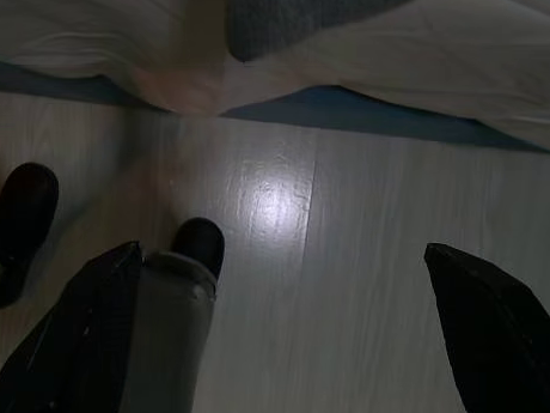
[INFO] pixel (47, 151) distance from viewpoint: 56.0 centimeters.
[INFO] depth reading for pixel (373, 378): 63.1 centimeters.
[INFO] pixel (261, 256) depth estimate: 60.2 centimeters.
